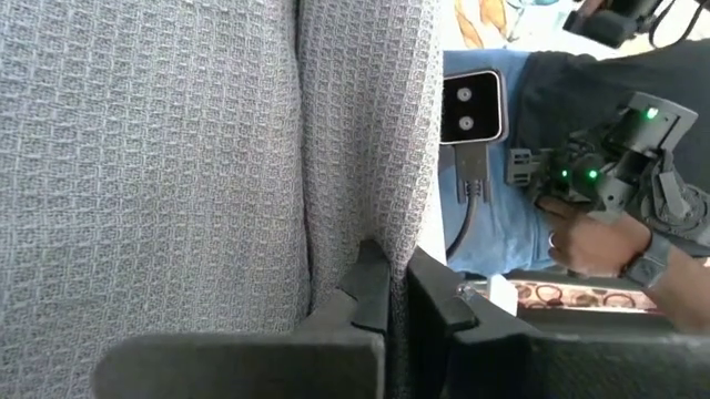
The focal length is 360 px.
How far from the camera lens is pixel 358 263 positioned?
0.089m

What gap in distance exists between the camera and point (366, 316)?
0.064 metres

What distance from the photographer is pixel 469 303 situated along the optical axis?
6.8 cm

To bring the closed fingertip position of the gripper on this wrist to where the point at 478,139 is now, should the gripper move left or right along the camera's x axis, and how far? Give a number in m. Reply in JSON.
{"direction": "right", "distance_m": 0.068}

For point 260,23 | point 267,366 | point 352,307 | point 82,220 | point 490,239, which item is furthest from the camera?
point 490,239

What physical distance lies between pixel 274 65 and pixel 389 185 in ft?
0.183

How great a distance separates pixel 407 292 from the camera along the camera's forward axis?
0.087 metres

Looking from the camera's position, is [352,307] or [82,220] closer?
[352,307]

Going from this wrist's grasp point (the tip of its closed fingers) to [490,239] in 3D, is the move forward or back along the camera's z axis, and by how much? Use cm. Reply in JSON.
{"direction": "forward", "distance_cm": 55.4}

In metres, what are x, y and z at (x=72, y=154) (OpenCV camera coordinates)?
(-0.069, -0.012, 0.086)

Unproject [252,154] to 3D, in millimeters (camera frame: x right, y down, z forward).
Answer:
(-34, -16, 115)

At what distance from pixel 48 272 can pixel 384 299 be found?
3.15 inches

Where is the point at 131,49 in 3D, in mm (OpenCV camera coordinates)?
(-59, -40, 92)

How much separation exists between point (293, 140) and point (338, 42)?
3.5cm

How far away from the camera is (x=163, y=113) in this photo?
9.7cm

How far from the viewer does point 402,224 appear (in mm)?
99

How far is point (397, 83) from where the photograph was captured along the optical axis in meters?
0.100

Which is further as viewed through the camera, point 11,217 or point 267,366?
point 11,217

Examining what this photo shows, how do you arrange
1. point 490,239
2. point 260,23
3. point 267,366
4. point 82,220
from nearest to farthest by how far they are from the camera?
1. point 267,366
2. point 82,220
3. point 260,23
4. point 490,239

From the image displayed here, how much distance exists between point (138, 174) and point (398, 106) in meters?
0.073

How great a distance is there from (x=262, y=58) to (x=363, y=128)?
40 millimetres

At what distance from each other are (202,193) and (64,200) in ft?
0.106

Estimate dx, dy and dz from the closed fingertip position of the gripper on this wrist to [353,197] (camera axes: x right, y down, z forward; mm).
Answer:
(-12, -21, 4)

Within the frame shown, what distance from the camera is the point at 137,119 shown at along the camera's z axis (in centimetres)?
9.4

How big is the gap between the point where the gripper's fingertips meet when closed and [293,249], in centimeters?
3.6

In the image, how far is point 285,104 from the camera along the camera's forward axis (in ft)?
0.393
